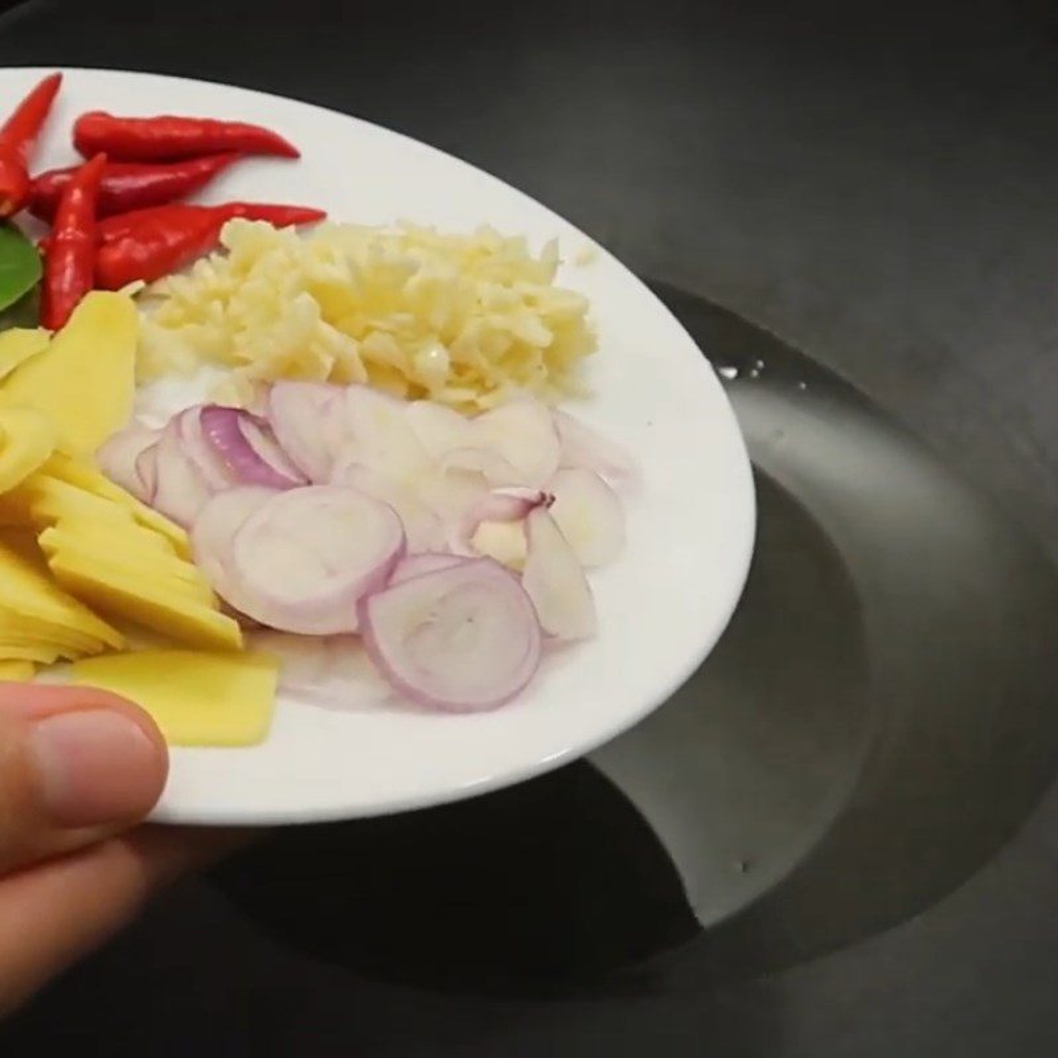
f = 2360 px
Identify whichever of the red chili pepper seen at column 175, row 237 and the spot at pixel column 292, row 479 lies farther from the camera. The red chili pepper seen at column 175, row 237
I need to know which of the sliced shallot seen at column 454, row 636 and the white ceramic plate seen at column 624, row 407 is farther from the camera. The white ceramic plate
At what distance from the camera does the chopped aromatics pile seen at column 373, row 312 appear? Around 35.3 centimetres
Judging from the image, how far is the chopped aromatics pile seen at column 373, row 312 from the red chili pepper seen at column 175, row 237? Around 4.4 centimetres
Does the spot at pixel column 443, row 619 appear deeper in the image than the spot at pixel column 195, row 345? No
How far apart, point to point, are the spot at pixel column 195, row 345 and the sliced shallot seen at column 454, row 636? Around 7.6 centimetres
